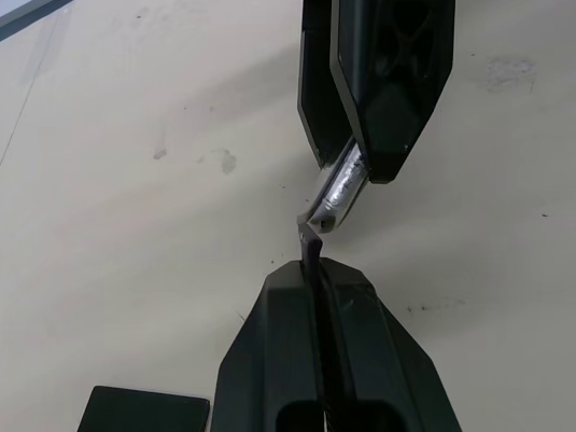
how much farther the surface at (155, 178) is than the surface at (515, 56): 44 mm.
proximity winner the surface at (196, 205) vs the surface at (308, 37): The surface at (308, 37).
depth to the strap at (312, 249): 88 mm.
depth reading for the surface at (434, 388): 63 mm.
distance camera to the surface at (1, 190): 311 mm.
camera-to-surface at (409, 362) distance: 66 mm.
